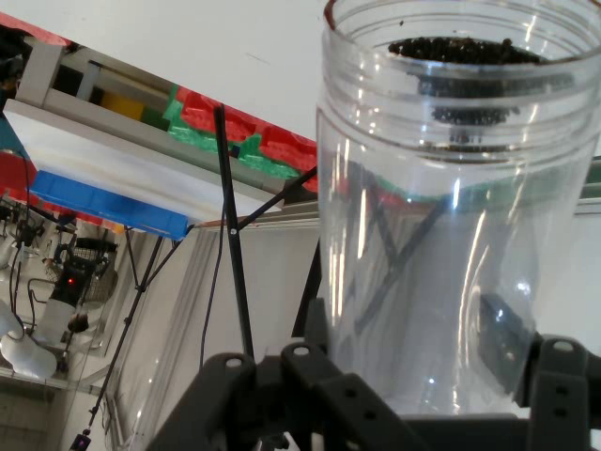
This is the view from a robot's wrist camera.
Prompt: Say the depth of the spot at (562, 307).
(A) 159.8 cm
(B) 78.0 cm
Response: (B)

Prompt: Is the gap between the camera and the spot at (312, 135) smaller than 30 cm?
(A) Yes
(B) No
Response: (B)

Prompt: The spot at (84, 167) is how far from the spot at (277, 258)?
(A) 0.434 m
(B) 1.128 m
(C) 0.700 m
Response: (C)

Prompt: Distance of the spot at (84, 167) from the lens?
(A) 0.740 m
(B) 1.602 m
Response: (B)

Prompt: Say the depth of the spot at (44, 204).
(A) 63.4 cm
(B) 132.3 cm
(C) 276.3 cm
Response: (C)

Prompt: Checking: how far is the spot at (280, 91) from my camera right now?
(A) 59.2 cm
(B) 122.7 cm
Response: (A)

